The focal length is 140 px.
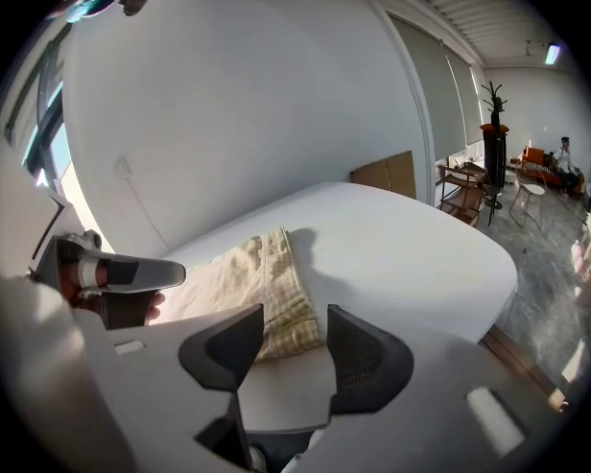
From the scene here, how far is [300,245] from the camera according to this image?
241 mm

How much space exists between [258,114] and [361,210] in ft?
2.069

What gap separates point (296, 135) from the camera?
60.1 cm

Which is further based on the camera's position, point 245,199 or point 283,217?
point 245,199

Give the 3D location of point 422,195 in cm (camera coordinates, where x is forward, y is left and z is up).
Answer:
(100.4, -112.4, 36.2)

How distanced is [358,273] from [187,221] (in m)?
0.769

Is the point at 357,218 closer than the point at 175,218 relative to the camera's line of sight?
Yes

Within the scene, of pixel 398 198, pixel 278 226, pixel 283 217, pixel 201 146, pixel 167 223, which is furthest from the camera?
pixel 167 223

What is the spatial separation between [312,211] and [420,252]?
24.9cm

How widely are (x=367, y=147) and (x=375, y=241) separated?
816 mm

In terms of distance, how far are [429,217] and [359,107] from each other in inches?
32.96

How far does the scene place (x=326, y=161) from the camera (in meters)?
0.688

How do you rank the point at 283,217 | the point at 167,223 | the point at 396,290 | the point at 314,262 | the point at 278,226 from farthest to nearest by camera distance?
the point at 167,223, the point at 283,217, the point at 278,226, the point at 314,262, the point at 396,290

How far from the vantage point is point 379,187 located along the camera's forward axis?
809 millimetres

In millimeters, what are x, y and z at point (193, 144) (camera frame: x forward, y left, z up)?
(496, 454, 406)

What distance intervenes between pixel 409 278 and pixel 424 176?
1402 mm

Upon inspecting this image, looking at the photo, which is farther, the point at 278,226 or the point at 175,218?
the point at 175,218

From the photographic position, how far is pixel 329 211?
1.009 feet

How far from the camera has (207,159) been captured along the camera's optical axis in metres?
0.542

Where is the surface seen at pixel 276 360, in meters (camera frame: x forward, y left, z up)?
(0.102, 0.016, -0.107)

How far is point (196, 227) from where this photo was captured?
0.640 m

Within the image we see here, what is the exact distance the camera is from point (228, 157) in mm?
565

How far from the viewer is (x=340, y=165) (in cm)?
71.5
